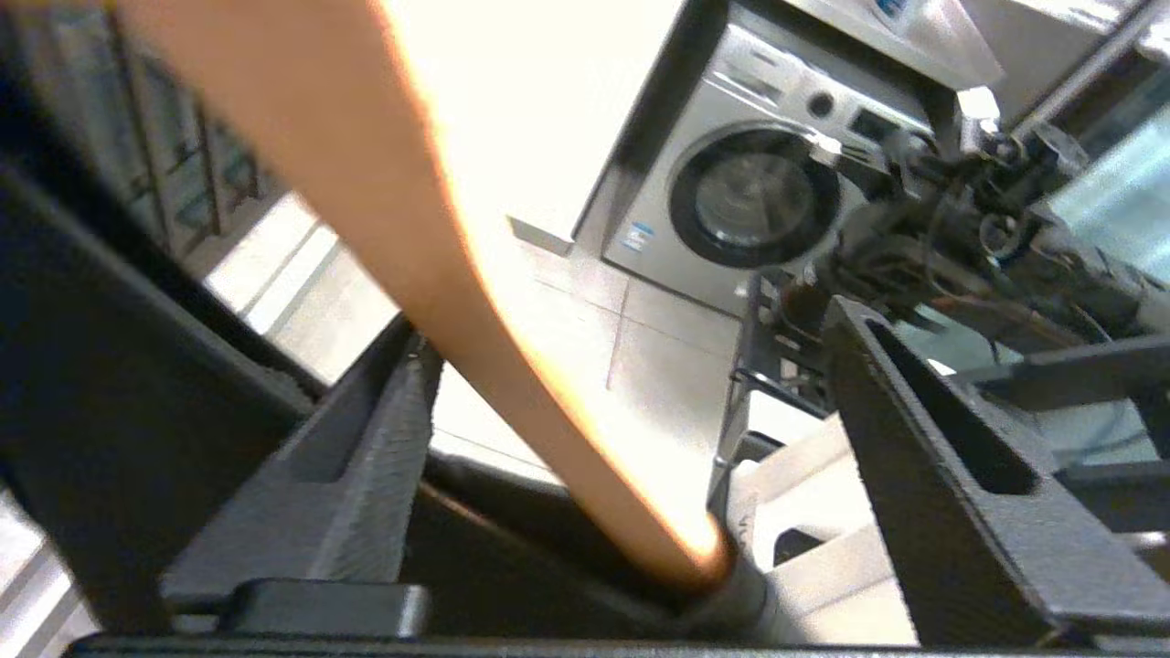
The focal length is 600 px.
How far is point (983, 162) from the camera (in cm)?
49.0
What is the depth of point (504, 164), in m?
1.624
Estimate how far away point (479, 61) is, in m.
1.419
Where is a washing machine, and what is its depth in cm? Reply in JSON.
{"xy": [741, 204], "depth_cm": 152.0}
